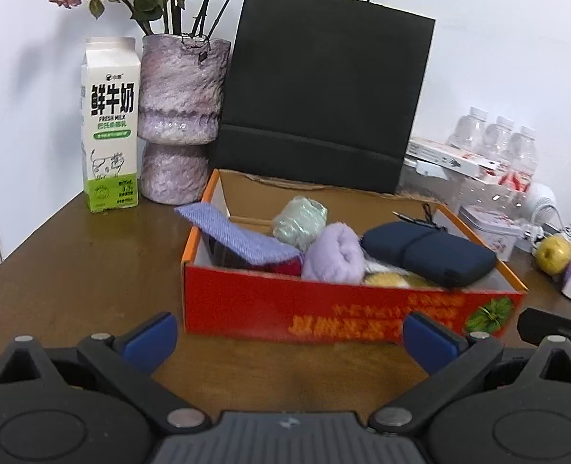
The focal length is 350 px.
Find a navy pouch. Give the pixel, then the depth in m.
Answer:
[430, 250], 0.295 m

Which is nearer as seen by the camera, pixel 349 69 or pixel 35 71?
pixel 349 69

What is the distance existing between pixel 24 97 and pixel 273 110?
50.8 cm

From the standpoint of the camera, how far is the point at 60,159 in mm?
570

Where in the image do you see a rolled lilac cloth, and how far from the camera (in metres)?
[335,255], 0.318 metres

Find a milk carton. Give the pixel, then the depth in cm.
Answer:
(110, 125), 39.8 cm

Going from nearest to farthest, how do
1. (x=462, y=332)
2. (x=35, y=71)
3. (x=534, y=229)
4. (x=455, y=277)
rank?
(x=455, y=277)
(x=462, y=332)
(x=35, y=71)
(x=534, y=229)

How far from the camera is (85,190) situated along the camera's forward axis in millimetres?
456

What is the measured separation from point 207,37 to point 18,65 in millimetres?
435

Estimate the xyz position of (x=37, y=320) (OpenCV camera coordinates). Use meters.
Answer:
(-0.220, 0.079, 0.251)

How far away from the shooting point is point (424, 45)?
38.4 centimetres

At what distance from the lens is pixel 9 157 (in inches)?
22.14

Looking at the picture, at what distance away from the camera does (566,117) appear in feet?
1.718

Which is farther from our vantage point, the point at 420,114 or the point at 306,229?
the point at 420,114

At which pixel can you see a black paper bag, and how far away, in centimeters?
(321, 101), 43.3 centimeters

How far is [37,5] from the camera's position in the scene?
1.414 ft

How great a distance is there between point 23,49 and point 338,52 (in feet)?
1.921

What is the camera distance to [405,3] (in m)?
0.458

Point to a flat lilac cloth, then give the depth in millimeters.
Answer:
(235, 234), 297 millimeters

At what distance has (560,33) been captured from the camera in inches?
17.57

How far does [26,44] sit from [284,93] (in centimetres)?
52.3

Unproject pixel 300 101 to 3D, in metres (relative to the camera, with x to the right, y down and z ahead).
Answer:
(0.020, -0.168, 0.435)
